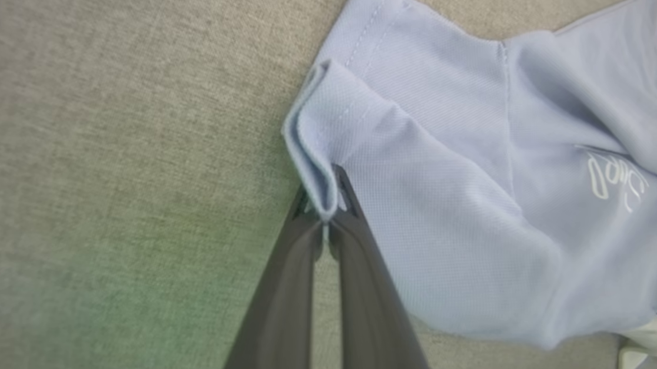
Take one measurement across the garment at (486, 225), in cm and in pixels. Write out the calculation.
True span ≈ 12.5 cm
Endpoints: (480, 337), (498, 41)
Span in pixels = √((498 - 480)² + (337 - 41)²) = 297 px
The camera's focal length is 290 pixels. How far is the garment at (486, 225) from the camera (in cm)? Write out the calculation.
Depth = focal length · true span / span in pixels = 290 · 12.5 / 297 = 12.2 cm
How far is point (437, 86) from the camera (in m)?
0.120
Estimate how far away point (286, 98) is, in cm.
10.1
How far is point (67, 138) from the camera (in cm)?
7.9
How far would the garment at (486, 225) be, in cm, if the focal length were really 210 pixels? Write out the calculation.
Depth = focal length · true span / span in pixels = 210 · 12.5 / 297 = 8.8 cm
